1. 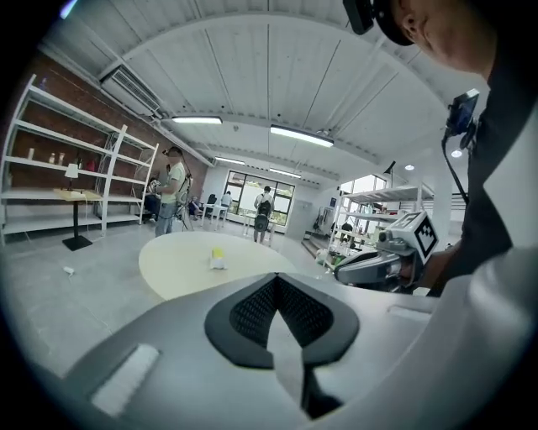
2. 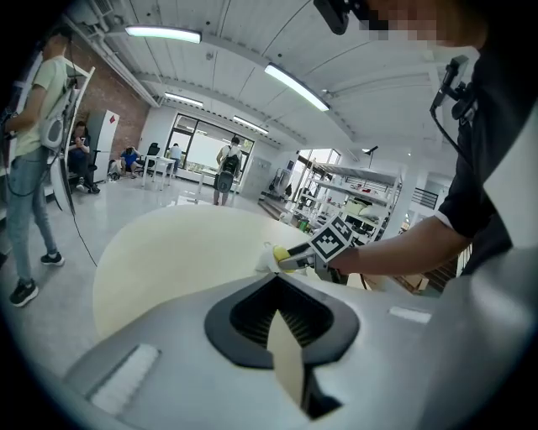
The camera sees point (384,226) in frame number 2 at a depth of 6 feet.
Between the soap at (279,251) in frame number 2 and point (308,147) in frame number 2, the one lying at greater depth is point (308,147) in frame number 2.
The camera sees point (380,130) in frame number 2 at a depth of 6 feet.
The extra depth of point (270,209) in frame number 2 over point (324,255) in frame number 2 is 14 feet.
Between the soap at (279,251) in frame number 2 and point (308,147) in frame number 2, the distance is 16 feet.
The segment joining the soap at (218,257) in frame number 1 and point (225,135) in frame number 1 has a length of 12 feet.
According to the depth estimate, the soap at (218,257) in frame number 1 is 2 feet from the camera.
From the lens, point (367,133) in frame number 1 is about 6 feet away.
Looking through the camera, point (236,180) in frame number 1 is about 17 feet away.
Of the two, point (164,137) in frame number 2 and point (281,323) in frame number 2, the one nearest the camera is point (281,323) in frame number 2.
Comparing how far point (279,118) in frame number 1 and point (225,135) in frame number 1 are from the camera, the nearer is point (279,118) in frame number 1.
